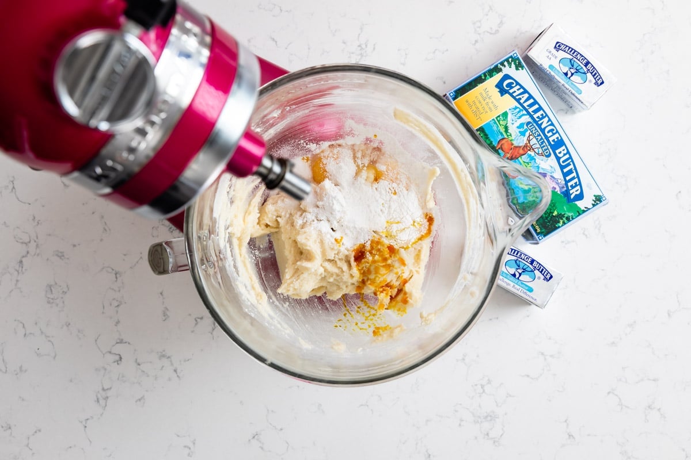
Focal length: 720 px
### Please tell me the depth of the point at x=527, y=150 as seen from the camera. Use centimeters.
62.4 centimetres

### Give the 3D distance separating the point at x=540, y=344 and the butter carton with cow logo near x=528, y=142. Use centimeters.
18.7 centimetres

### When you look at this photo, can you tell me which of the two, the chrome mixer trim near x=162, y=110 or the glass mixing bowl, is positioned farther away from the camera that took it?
The glass mixing bowl

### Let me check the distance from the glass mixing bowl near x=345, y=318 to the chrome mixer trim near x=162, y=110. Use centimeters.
27.7 centimetres

